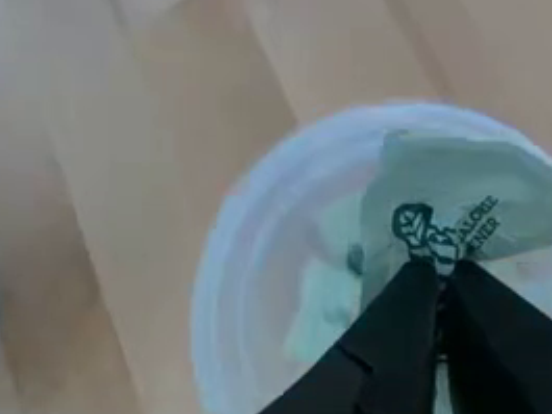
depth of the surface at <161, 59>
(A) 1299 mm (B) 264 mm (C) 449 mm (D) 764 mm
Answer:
B
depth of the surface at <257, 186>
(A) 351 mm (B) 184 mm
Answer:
B
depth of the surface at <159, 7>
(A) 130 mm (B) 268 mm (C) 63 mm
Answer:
B
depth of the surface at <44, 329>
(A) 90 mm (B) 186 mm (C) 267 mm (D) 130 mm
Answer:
C
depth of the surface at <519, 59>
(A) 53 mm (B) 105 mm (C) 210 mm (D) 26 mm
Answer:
C
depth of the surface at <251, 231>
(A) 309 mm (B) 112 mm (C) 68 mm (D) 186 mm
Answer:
D
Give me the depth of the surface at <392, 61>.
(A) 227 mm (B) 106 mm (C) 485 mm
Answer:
A
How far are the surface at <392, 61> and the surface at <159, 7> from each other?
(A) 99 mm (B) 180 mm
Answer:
A
